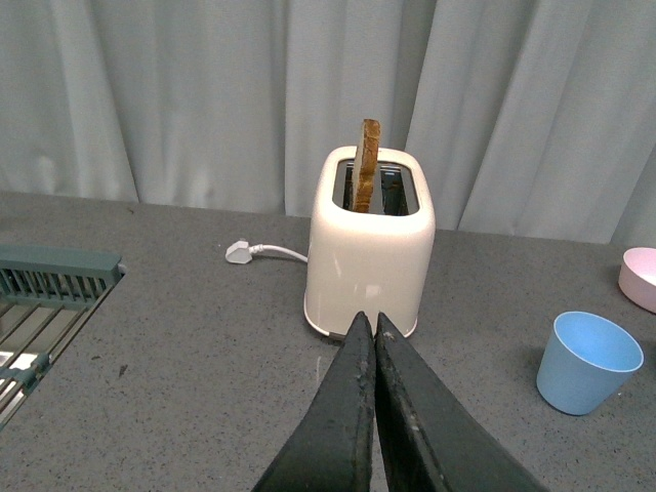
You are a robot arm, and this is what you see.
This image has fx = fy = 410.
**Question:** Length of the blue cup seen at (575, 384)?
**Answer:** around 10.4 cm

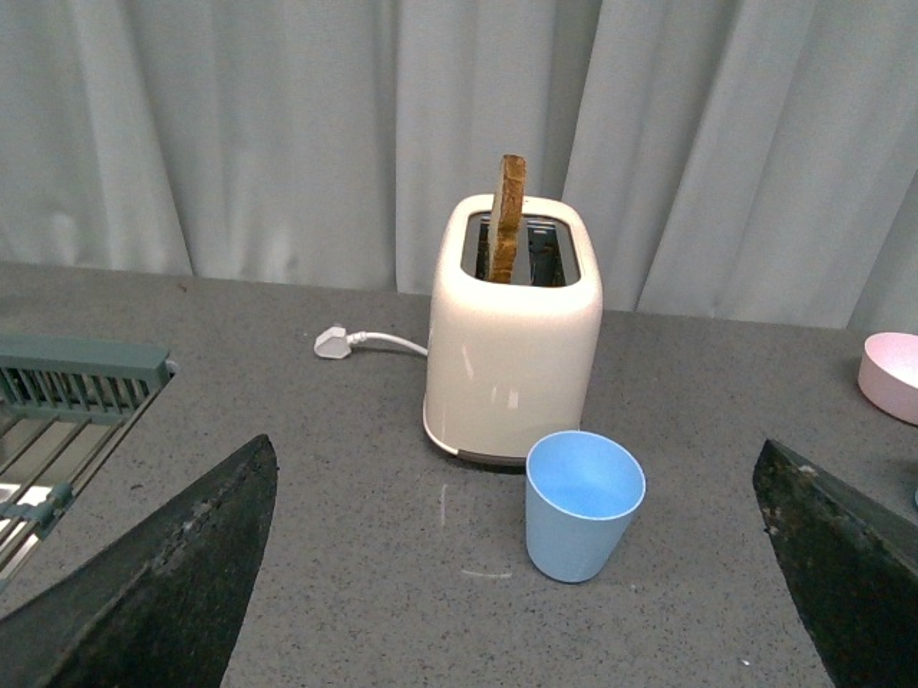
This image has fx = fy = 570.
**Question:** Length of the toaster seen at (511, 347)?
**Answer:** around 25.0 cm

